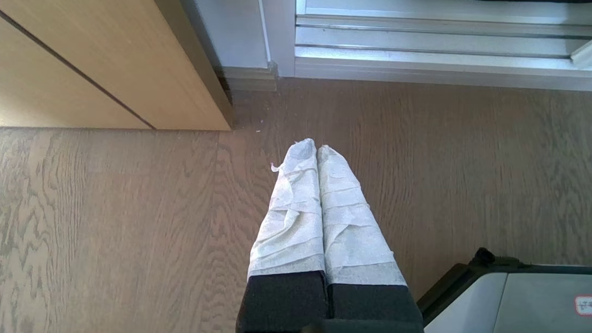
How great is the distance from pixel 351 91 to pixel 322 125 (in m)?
0.095

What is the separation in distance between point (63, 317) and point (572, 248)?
3.259ft

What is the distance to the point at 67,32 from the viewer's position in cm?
36.2

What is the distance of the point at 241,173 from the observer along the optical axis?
71.5 cm

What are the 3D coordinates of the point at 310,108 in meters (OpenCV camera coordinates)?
(0.029, -0.121, 0.746)

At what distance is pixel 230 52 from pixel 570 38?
65.6 cm

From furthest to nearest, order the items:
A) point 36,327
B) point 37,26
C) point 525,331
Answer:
1. point 36,327
2. point 525,331
3. point 37,26

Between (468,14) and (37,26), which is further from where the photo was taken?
(468,14)

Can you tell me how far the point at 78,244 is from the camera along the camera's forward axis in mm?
677

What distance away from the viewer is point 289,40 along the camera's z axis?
0.615 metres

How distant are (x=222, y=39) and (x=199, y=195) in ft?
0.995

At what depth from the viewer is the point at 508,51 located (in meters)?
0.700

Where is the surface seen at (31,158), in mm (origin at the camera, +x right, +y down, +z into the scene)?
(-552, -17, 706)

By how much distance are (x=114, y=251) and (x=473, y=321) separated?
24.54 inches

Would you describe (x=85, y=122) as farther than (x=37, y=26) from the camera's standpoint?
Yes

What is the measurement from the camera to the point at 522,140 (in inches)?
29.33

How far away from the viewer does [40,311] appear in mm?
649

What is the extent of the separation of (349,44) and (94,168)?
57.6 cm

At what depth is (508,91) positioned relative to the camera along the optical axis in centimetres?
76.6

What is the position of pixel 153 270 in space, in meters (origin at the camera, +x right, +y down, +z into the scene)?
(-0.278, 0.204, 0.672)

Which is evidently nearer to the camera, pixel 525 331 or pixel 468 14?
pixel 525 331

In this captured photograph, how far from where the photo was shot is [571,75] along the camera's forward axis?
71.5 centimetres

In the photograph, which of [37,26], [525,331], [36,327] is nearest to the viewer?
[37,26]
